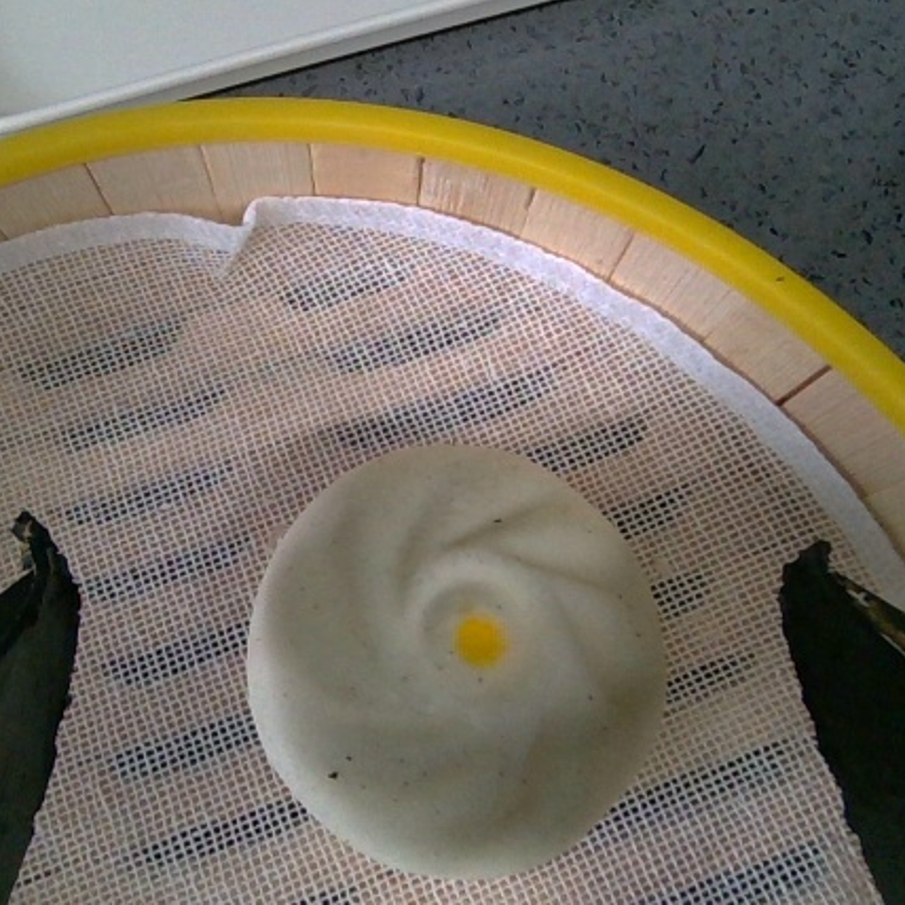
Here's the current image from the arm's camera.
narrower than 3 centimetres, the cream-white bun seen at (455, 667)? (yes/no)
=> no
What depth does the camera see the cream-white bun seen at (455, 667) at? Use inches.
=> 3.9 inches, roughly.
